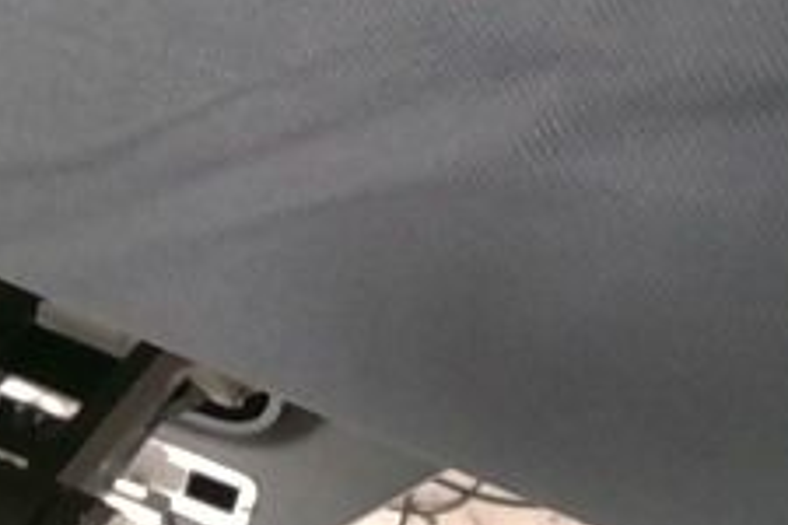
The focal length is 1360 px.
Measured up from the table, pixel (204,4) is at 0.0 cm.
